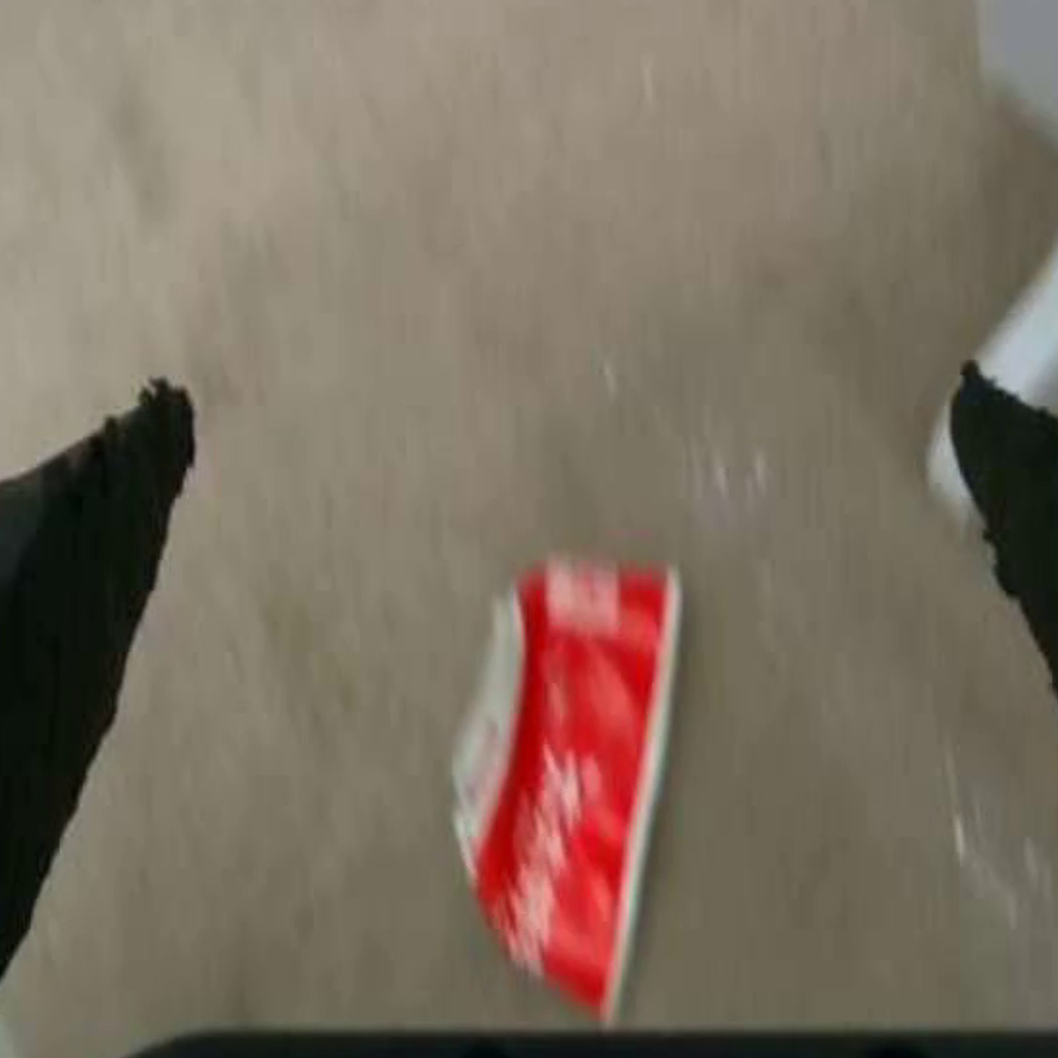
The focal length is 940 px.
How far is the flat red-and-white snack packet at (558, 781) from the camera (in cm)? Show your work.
True span ≈ 10.0 cm
Endpoints: (454, 764), (657, 798)
Span in pixels = sqrt((657 - 454)^2 + (798 - 764)^2) = 206 px
Distance from the camera = focal length * true span / span in pixels = 940 * 10.0 / 206 = 45.6 cm
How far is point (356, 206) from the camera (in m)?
0.68
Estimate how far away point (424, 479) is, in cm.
57.6
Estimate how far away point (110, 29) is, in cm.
91.1
